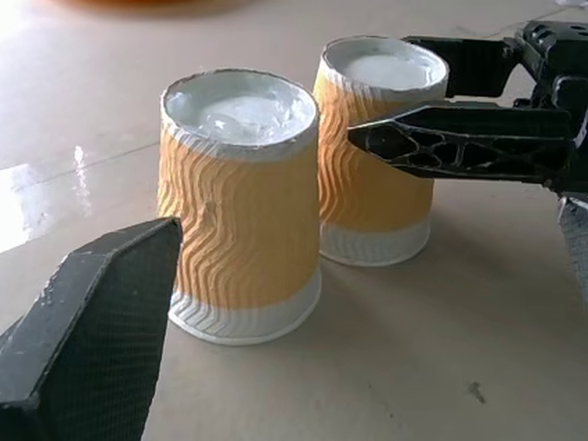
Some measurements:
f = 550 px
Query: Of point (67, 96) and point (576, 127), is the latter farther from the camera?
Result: No
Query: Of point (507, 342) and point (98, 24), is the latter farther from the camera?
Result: Yes
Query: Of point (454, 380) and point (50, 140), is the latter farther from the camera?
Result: Yes
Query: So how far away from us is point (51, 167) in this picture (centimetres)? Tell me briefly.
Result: Close to 30.3 centimetres.
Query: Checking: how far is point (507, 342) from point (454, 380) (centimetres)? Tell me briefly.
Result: Estimated: 3.3 centimetres.
